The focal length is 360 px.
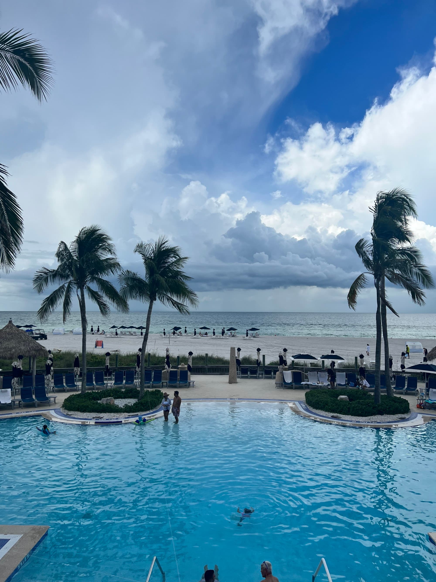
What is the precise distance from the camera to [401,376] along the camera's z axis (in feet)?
65.6

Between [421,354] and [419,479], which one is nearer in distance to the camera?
[419,479]

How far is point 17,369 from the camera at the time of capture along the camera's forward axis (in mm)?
19609

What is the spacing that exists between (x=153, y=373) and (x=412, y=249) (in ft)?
49.2

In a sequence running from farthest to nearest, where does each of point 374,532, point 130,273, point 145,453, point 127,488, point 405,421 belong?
point 130,273
point 405,421
point 145,453
point 127,488
point 374,532

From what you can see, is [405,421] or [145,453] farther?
[405,421]

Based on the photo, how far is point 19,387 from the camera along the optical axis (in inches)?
734

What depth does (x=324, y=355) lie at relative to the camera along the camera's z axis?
81.0 ft

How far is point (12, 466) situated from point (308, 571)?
27.1 feet

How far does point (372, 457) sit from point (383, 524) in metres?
3.68

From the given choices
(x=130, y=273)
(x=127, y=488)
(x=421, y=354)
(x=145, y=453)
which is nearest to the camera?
(x=127, y=488)

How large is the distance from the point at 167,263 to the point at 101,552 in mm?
12480

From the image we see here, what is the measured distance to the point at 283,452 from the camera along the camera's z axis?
36.6ft

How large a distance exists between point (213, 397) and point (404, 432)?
28.7 feet

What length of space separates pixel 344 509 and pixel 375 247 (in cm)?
1059

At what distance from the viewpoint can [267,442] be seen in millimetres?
12016

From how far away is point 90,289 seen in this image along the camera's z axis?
1762 centimetres

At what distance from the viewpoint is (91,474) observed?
9.53 m

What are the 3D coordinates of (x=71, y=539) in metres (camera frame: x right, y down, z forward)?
(-2.74, 4.65, 6.73)

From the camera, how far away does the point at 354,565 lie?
6113mm

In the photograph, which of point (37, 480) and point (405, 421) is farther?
point (405, 421)

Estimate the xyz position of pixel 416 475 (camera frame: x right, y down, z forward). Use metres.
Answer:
(5.28, 4.91, 9.59)

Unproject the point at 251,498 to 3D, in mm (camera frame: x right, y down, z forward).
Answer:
(784, 4798, 8328)
